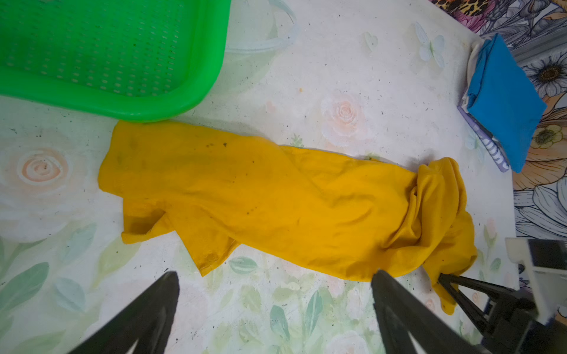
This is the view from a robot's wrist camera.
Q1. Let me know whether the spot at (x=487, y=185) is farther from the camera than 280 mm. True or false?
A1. True.

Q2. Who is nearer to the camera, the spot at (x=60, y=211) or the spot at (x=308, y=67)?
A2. The spot at (x=60, y=211).

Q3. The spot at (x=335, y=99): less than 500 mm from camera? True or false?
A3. True.

